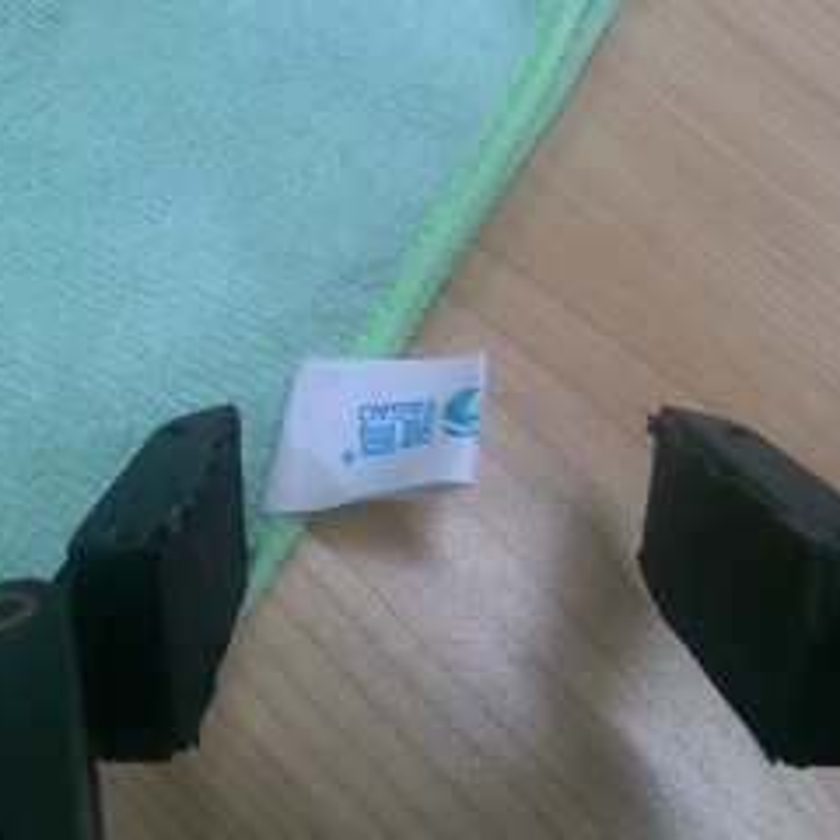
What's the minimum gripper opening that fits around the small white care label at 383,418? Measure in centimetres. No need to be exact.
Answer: About 2 cm
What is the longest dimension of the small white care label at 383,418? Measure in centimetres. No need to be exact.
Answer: About 3 cm
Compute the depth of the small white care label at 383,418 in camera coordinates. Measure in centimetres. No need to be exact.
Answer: About 11 cm
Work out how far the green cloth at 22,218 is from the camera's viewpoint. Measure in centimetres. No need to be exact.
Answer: About 13 cm
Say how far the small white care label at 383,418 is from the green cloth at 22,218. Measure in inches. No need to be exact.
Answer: About 3 in
